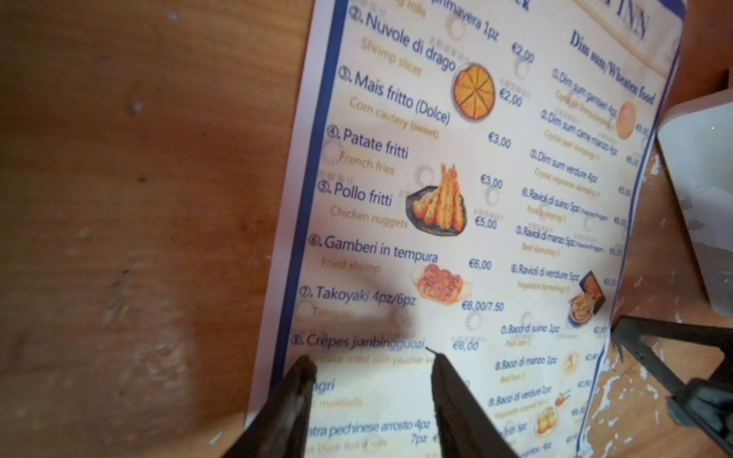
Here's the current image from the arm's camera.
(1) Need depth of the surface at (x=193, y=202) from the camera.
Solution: Approximately 7.4 cm.
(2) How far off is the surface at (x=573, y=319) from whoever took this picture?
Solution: Close to 15.4 cm.
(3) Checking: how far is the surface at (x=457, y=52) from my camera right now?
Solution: The camera is 9.8 cm from the surface at (x=457, y=52).
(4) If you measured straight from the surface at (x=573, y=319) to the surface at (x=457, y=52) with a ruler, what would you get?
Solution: Best guess: 15.6 cm.
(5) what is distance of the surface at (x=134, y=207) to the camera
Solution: I'd estimate 6.9 cm.
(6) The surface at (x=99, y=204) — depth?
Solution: I'd say 6.6 cm.
